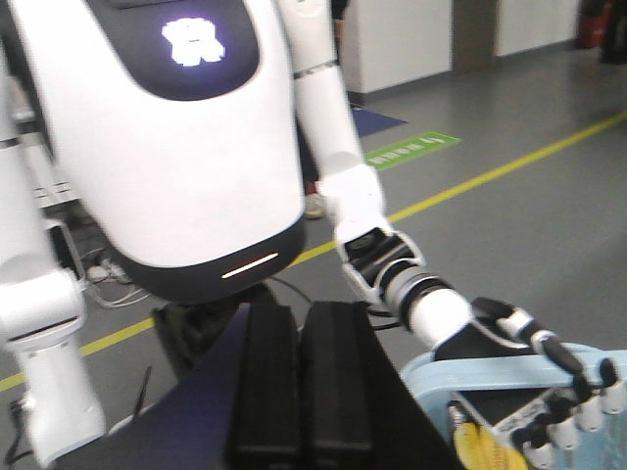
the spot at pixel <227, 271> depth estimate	60 cm
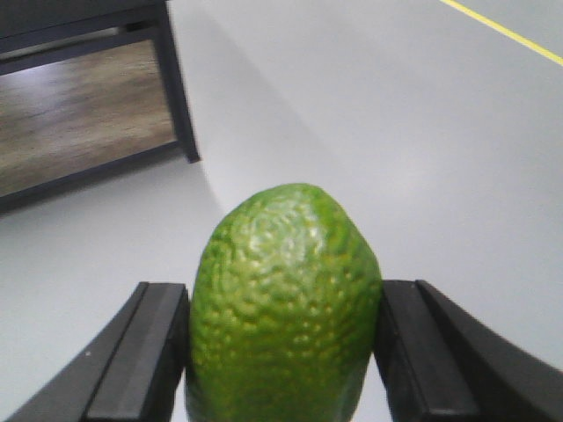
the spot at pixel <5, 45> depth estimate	110 cm
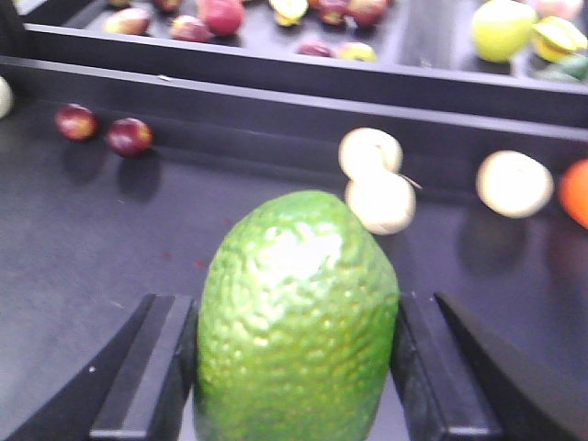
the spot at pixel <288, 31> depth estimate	101 cm
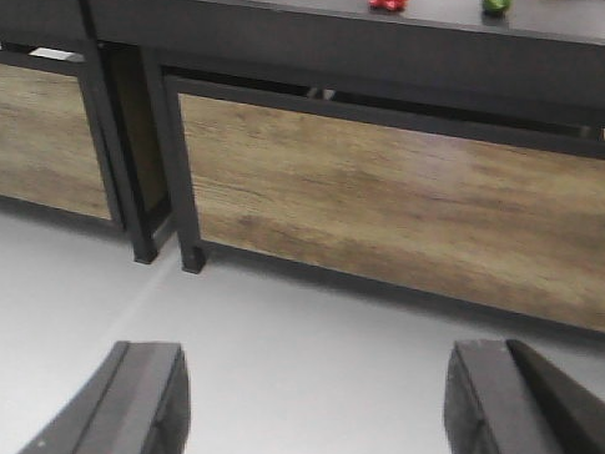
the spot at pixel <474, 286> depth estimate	130 cm
